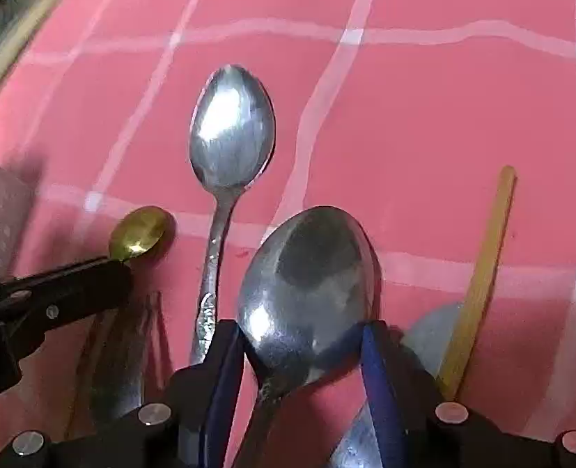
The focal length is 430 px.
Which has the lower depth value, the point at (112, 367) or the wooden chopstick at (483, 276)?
the wooden chopstick at (483, 276)
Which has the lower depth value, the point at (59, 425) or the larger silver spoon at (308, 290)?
the larger silver spoon at (308, 290)
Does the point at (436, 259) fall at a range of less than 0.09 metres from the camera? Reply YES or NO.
NO
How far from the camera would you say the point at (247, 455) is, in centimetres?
11.8 centimetres
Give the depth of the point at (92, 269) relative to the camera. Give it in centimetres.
15.3 centimetres
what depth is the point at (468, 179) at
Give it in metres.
0.128 metres
